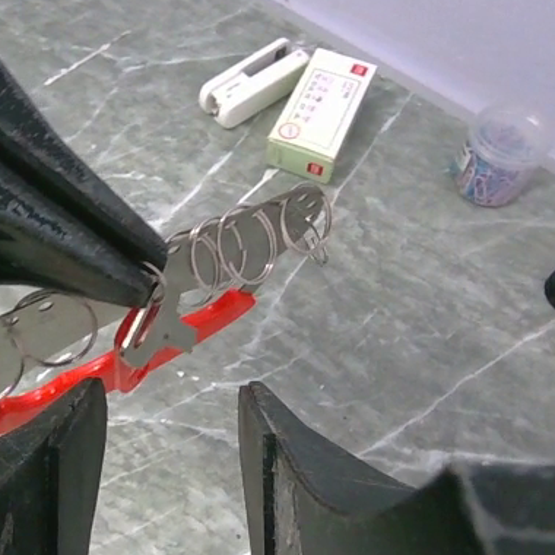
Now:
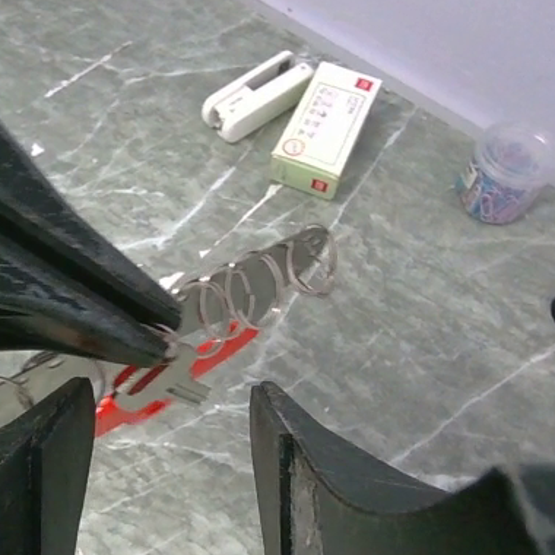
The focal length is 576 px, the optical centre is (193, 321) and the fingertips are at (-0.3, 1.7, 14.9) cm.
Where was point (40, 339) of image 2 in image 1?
[26, 273]
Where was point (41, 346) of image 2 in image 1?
[28, 281]
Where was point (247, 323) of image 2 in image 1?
[240, 278]
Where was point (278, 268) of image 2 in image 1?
[271, 225]
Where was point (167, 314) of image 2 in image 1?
[153, 252]
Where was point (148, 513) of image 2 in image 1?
[145, 488]
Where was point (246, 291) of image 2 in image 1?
[238, 247]
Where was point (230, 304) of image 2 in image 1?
[221, 258]
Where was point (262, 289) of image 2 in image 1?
[254, 246]
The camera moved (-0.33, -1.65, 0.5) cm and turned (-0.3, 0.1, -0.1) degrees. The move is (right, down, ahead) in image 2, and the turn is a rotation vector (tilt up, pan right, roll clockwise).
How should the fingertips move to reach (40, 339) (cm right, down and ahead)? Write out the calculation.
In image 1: (26, 273)
Lens distortion: small
With the camera's turn undone = (26, 273) rotated by (0.3, -0.1, 0.1) degrees = (25, 270)
Disparity in y = 270 - 339 = -69 px
Pixels from centre = 270 - 321 = -51 px
Depth = (focal length × move down - pixels from centre × move ahead) / disparity = (576 × (-1.65) - (-51) × 0.5) / (-69) = (-950.4 - (-25.5)) / (-69) = -924.9 / (-69) = 13.4 cm
Right of the camera = (x - centre x) × depth / focal length = (40 - 193) × 13.4 / 576 = -3.6 cm
Down from the camera = (y - centre y) × depth / focal length = (339 - 321) × 13.4 / 576 = 0.4 cm
Offset = (right, down, depth) - fingertips = (-3.6, 0.4, 13.4) - (-0.3, 1.7, 14.9) = (-3.3, -1.3, -1.5) cm
Between the fingers? no
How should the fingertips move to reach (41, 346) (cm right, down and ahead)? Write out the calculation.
In image 1: (28, 281)
Lens distortion: small
With the camera's turn undone = (28, 281) rotated by (0.3, -0.1, 0.1) degrees = (27, 278)
Disparity in y = 278 - 346 = -68 px
Pixels from centre = 278 - 321 = -43 px
Depth = (focal length × move down - pixels from centre × move ahead) / disparity = (576 × (-1.65) - (-43) × 0.5) / (-68) = (-950.4 - (-21.5)) / (-68) = -928.9 / (-68) = 13.7 cm
Right of the camera = (x - centre x) × depth / focal length = (41 - 193) × 13.7 / 576 = -3.6 cm
Down from the camera = (y - centre y) × depth / focal length = (346 - 321) × 13.7 / 576 = 0.6 cm
Offset = (right, down, depth) - fingertips = (-3.6, 0.6, 13.7) - (-0.3, 1.7, 14.9) = (-3.3, -1.1, -1.2) cm
Between the fingers? maybe
